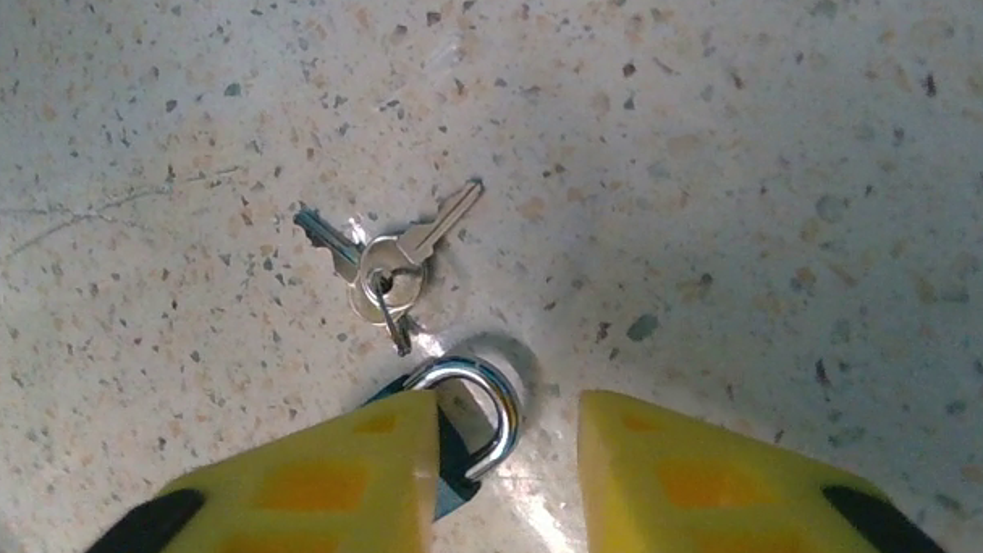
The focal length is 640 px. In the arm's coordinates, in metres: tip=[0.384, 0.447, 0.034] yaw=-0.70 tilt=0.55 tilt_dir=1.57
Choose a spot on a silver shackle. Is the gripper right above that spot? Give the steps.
Silver shackle: pixel (498, 401)
Spot straight below the gripper: (547, 380)
Error right in the image ≈ -0.007 m
Error up in the image ≈ -0.004 m
Image right, in the arm's axes = (cos(yaw), sin(yaw)) = (cos(-0.70), sin(-0.70)) = (0.765, -0.644)
Image up, in the arm's axes = (-sin(yaw), cos(yaw)) = (0.644, 0.765)
Move = error right × image right + error up × image up = -0.007 × (0.765, -0.644) + (-0.004) × (0.644, 0.765) = (-0.008, 0.001) m
New position = tip + move = (0.384, 0.447) + (-0.008, 0.001) = (0.376, 0.448) m
Distance to move = √((-0.008)² + 0.001²) = 0.008 m
Lined up (within 0.02 m)? 0.008 < 0.02, so yes
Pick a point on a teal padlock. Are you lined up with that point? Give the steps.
Teal padlock: pixel (453, 447)
Spot straight below the gripper: (547, 380)
Error right in the image ≈ -0.016 m
Error up in the image ≈ -0.014 m
Image right, in the arm's axes = (cos(yaw), sin(yaw)) = (cos(-0.70), sin(-0.70)) = (0.765, -0.644)
Image up, in the arm's axes = (-sin(yaw), cos(yaw)) = (0.644, 0.765)
Move = error right × image right + error up × image up = -0.016 × (0.765, -0.644) + (-0.014) × (0.644, 0.765) = (-0.021, 0.000) m
New position = tip + move = (0.384, 0.447) + (-0.021, 0.000) = (0.363, 0.447) m
Distance to move = √((-0.021)² + 0.000²) = 0.021 m
Lined up (within 0.02 m)? 0.021 ≥ 0.02, so no
